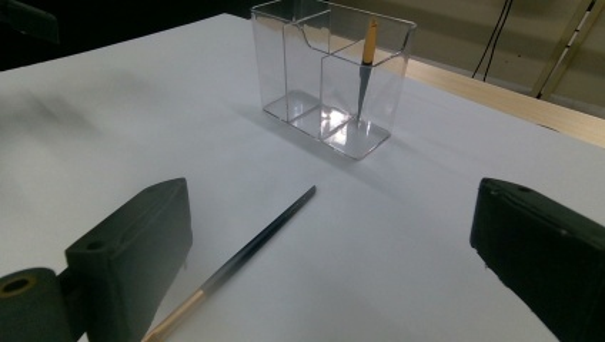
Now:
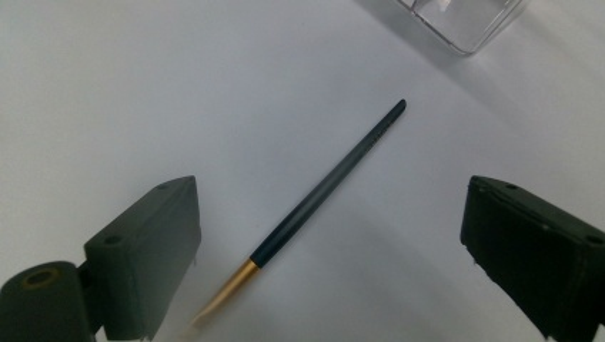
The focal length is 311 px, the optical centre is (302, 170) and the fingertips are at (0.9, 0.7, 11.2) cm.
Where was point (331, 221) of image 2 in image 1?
[266, 260]
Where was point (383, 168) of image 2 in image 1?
[302, 226]
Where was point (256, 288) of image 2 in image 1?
[203, 312]
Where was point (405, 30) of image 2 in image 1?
[316, 151]
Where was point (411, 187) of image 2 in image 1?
[324, 237]
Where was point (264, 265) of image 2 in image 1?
[211, 294]
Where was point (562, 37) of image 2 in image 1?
[417, 148]
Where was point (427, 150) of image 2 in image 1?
[333, 213]
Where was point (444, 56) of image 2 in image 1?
[342, 162]
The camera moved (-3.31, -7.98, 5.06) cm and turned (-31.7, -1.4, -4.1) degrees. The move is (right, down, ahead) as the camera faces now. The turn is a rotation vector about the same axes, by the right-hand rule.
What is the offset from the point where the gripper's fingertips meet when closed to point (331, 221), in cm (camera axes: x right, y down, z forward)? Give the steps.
Match in image 1: (266, 260)
Lens distortion: small
With the camera's turn undone = (266, 260) rotated by (31.7, 1.4, 4.1) degrees = (274, 81)
Parallax in y = 81 - 221 = -140 px
Pixels from centre = 81 - 170 = -89 px
Depth = (focal length * move down - pixels from centre * move ahead) / parallax = (311 * (-7.98) - (-89) * 5.06) / (-140) = (-2481.78 - (-450.34)) / (-140) = -2031.44 / (-140) = 14.5 cm
Right of the camera = (x - centre x) * depth / focal length = (331 - 302) * 14.5 / 311 = 1.4 cm
Down from the camera = (y - centre y) * depth / focal length = (221 - 170) * 14.5 / 311 = 2.4 cm
From the fingertips = (right, down, depth) - fingertips = (1.4, 2.4, 14.5) - (0.9, 0.7, 11.2) = (0.5, 1.7, 3.3) cm
Between the fingers? no
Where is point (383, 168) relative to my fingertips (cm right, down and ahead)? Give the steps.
Match in image 1: (302, 226)
Lens distortion: small
With the camera's turn undone = (302, 226) rotated by (31.7, 1.4, 4.1) degrees = (312, 48)
Parallax in y = 48 - 168 = -120 px
Pixels from centre = 48 - 170 = -122 px
Depth = (focal length * move down - pixels from centre * move ahead) / parallax = (311 * (-7.98) - (-122) * 5.06) / (-120) = (-2481.78 - (-617.32)) / (-120) = -1864.46 / (-120) = 15.5 cm
Right of the camera = (x - centre x) * depth / focal length = (383 - 302) * 15.5 / 311 = 4.0 cm
Down from the camera = (y - centre y) * depth / focal length = (168 - 170) * 15.5 / 311 = -0.1 cm
From the fingertips = (right, down, depth) - fingertips = (4.0, -0.1, 15.5) - (0.9, 0.7, 11.2) = (3.1, -0.8, 4.3) cm
Between the fingers? no
